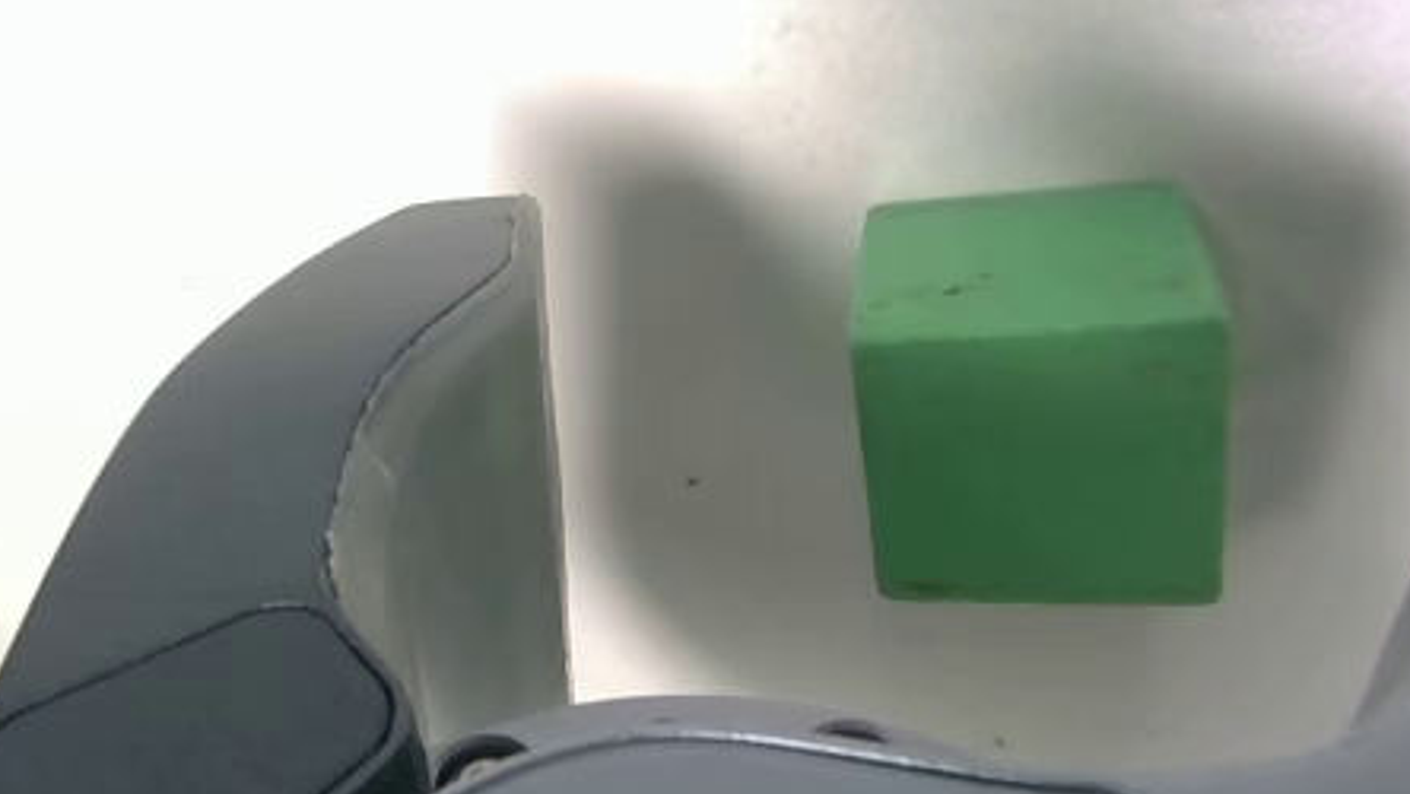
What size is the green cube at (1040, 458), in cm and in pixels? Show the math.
True size ≈ 5.3 cm
Endpoints: (1040, 195), (1040, 601)
Size in pixels = 601 - 195 = 406 px
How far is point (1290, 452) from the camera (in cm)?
17.6
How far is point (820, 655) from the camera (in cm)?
21.7
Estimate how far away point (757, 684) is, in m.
0.225
